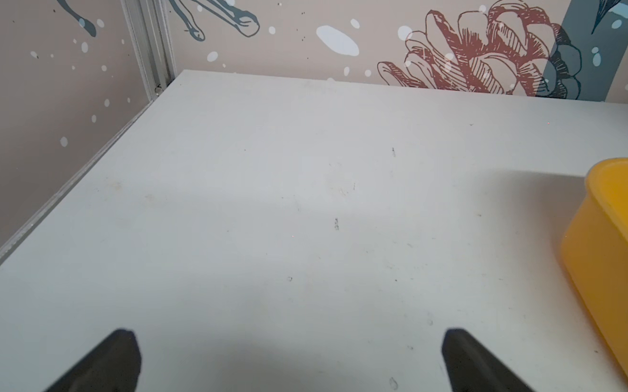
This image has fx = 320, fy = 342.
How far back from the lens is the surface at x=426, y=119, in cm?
38 cm.
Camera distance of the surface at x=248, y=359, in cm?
19 cm.
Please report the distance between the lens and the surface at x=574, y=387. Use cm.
20 cm.
